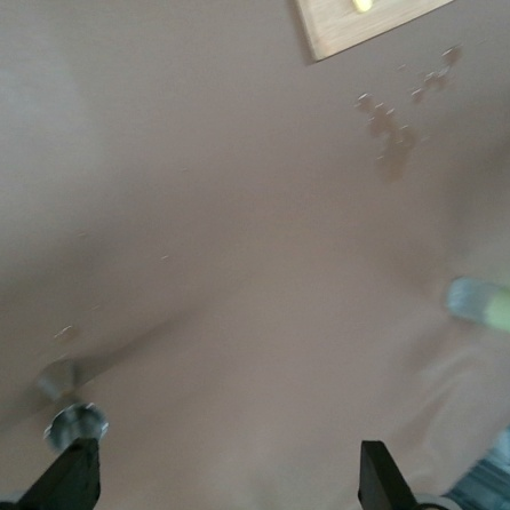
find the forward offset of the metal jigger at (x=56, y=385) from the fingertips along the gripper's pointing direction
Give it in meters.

The metal jigger at (x=56, y=385) is 0.301 m ahead.

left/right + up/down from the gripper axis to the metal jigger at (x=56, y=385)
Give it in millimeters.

Shift 208 mm to the left and 78 mm down.

